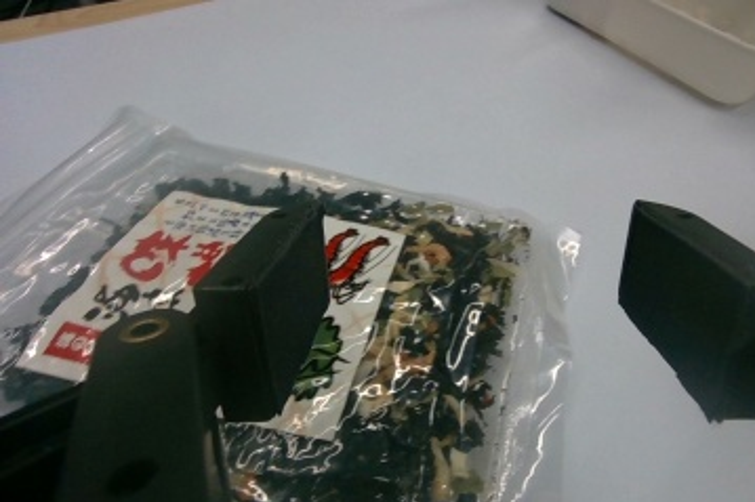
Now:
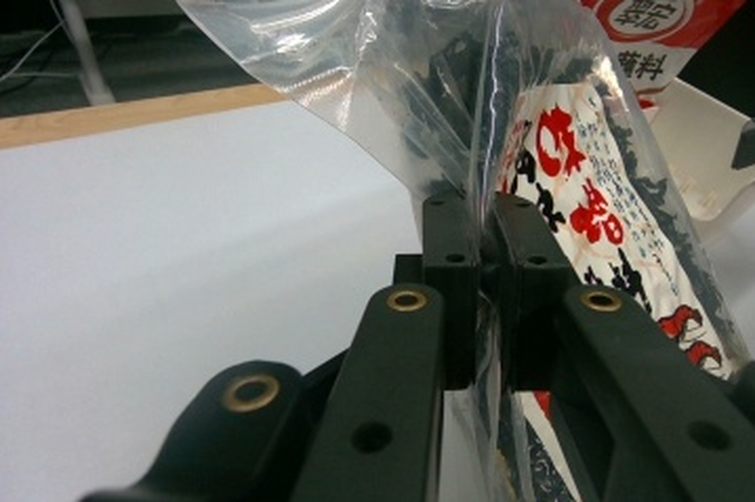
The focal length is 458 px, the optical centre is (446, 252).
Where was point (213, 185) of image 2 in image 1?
[247, 61]
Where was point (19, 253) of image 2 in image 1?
[71, 126]
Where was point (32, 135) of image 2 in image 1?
[57, 25]
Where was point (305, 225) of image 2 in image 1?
[347, 92]
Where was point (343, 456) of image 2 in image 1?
on the gripper
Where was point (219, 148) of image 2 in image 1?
[246, 27]
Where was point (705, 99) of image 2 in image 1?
out of view
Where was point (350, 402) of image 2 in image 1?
on the gripper
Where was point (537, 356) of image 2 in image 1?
on the gripper
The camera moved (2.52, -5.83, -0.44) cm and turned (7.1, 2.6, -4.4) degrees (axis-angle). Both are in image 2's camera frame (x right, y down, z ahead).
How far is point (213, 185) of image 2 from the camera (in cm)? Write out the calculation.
In image 1: (247, 61)
Lens distortion: small
Corrected for the turn = (247, 61) rotated by (-7.1, -2.6, 4.4) degrees = (244, 107)
Disparity in y = 107 − 185 = -78 px
Pixels from centre = 107 − 252 = -145 px
Depth = (focal length × move down − pixels from centre × move ahead) / disparity = (458 × (-5.83) − (-145) × (-0.44)) / (-78) = (-2670.14 − 63.8) / (-78) = -2733.94 / (-78) = 35.1 cm
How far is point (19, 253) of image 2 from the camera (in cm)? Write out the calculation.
In image 1: (71, 126)
Lens distortion: small
Corrected for the turn = (71, 126) rotated by (-7.1, -2.6, 4.4) degrees = (56, 153)
Disparity in y = 153 − 253 = -100 px
Pixels from centre = 153 − 252 = -99 px
Depth = (focal length × move down − pixels from centre × move ahead) / disparity = (458 × (-5.83) − (-99) × (-0.44)) / (-100) = (-2670.14 − 43.56) / (-100) = -2713.7 / (-100) = 27.1 cm
